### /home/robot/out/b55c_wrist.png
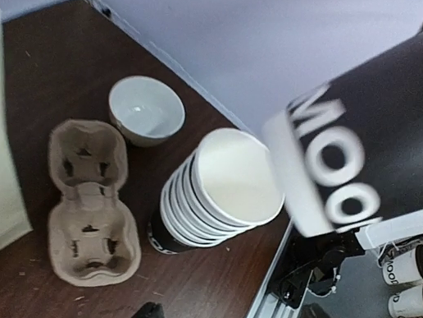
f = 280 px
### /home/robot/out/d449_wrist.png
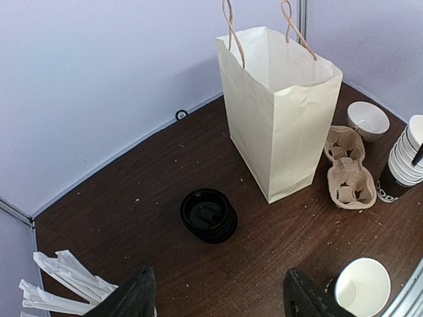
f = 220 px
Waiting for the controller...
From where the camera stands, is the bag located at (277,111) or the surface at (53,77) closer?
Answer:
bag located at (277,111)
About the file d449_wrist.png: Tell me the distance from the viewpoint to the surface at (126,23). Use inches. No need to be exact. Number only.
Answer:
17
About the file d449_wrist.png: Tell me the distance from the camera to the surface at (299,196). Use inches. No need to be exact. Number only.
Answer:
18
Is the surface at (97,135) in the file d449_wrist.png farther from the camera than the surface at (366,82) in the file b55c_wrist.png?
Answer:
Yes.
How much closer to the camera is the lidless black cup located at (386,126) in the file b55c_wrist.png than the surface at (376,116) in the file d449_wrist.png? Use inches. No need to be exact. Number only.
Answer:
15
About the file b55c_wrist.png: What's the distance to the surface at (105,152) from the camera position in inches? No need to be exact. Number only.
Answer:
15
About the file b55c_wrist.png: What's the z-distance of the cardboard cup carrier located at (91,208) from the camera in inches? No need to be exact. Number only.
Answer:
12
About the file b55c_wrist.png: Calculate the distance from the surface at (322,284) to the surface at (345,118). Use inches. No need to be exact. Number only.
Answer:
18
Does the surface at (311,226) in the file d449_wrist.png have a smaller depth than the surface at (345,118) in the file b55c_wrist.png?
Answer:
No.
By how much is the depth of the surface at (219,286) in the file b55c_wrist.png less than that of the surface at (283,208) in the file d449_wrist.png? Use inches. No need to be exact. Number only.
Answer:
3
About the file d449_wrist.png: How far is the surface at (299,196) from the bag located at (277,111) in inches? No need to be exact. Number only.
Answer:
10
